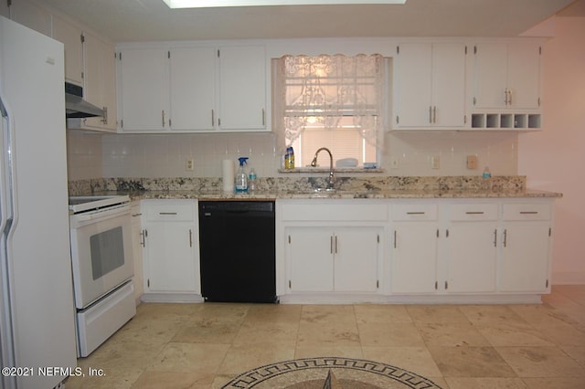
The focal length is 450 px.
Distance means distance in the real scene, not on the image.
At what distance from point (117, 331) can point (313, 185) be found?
203cm

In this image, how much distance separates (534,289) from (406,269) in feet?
3.39

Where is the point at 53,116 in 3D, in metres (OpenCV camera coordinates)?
(-1.18, -0.38, 2.20)

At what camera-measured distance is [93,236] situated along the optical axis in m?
2.78

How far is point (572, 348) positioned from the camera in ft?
9.17

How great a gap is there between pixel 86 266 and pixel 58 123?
89cm

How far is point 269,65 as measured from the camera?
12.4 ft

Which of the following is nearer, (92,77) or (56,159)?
(56,159)

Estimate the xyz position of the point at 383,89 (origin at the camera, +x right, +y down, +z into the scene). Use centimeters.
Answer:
(82, -94, 402)

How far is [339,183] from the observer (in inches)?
161

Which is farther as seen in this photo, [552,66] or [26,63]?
[552,66]

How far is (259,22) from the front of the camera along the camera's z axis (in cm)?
329

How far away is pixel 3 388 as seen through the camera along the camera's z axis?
6.16ft

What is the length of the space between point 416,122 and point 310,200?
1.14 metres

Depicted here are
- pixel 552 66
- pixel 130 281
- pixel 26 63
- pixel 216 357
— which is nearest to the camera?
pixel 26 63

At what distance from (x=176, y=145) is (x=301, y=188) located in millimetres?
1239

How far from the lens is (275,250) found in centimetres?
360

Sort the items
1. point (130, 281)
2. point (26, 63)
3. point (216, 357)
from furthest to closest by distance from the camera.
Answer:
point (130, 281), point (216, 357), point (26, 63)

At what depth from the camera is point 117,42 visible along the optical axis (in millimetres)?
3811

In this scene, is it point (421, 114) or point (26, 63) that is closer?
point (26, 63)

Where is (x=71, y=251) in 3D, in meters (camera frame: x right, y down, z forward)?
(-1.27, 0.33, 2.58)

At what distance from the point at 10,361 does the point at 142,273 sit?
1748mm

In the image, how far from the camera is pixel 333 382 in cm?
172
